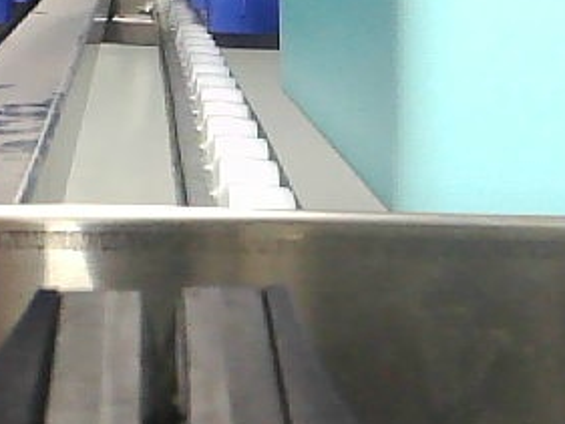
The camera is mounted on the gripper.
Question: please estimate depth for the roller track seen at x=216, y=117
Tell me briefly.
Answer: 437 millimetres, roughly.

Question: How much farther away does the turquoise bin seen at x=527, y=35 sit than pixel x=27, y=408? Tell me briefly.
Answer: The turquoise bin seen at x=527, y=35 is farther by 197 millimetres.

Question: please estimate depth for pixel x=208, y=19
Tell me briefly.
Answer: About 699 millimetres.

